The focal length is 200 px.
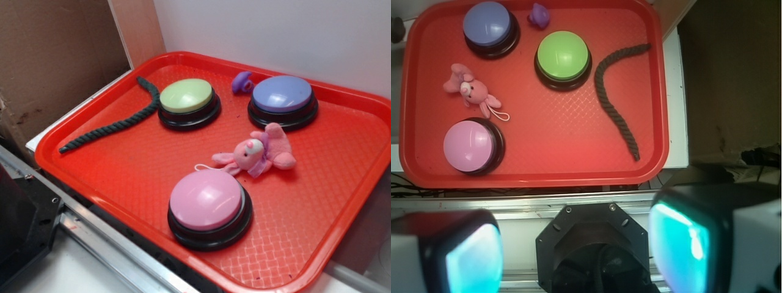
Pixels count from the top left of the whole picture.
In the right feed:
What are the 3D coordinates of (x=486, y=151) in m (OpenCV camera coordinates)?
(-0.123, 0.002, 0.272)

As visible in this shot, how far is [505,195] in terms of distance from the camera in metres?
0.297

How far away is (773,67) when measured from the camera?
0.209 metres

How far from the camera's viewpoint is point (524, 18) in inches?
12.29

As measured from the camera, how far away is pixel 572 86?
11.78 inches

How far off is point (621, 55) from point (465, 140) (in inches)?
10.30

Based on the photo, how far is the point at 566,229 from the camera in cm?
27.3

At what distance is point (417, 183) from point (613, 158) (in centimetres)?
29.8

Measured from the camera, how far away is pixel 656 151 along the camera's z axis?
0.307 metres

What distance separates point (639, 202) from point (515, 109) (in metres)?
0.229

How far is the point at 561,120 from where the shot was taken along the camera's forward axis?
12.04 inches

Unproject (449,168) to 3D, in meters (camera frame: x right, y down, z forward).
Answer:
(-0.193, 0.029, 0.298)

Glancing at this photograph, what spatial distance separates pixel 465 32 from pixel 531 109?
0.147m

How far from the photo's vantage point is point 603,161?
30.6 centimetres

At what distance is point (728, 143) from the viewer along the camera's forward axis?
0.294m

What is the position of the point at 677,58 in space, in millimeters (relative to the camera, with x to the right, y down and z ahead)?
(166, -149, 319)

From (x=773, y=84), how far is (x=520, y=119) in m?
0.336

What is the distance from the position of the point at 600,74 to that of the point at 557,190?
0.186 m
